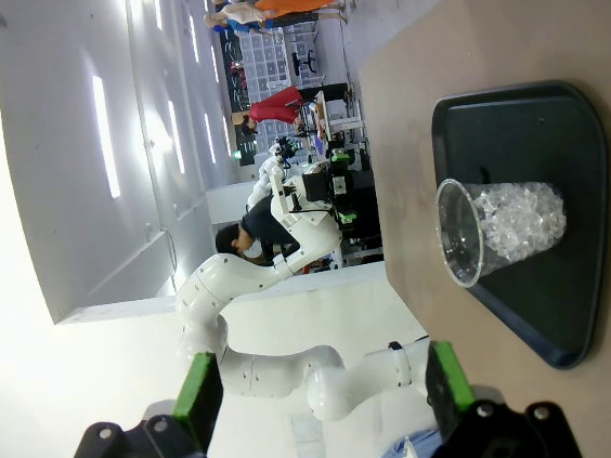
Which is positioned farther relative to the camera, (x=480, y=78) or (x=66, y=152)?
(x=66, y=152)

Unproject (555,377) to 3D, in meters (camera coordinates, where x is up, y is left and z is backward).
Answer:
(-0.155, -0.266, -0.330)

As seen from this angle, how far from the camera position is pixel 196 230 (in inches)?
217.43

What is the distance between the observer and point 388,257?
98.9 centimetres

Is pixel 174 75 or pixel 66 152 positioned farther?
pixel 174 75

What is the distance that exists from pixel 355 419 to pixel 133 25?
4.43 meters

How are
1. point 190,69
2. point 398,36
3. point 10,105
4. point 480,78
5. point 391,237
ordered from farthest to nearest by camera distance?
point 190,69, point 10,105, point 391,237, point 398,36, point 480,78

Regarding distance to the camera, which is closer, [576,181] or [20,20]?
[576,181]

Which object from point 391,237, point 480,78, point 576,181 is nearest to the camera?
point 576,181

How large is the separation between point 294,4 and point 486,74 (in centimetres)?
389.5

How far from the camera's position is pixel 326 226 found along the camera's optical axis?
77.8cm

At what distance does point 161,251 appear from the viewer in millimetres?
4151

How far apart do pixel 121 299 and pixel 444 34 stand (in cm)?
317.0

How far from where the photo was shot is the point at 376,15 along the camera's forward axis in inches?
120.56

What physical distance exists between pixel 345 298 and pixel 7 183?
6.584 feet

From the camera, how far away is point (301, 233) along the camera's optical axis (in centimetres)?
79.3

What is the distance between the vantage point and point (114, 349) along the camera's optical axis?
77.53 inches

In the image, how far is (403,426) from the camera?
217.7 cm

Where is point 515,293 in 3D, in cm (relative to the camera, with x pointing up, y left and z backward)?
(-7.5, -24.6, -40.5)

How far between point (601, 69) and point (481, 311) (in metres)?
0.38

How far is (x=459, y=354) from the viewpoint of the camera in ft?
1.95

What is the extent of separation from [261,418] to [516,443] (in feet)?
7.53

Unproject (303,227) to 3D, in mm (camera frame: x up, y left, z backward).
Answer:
(2, 3, -782)
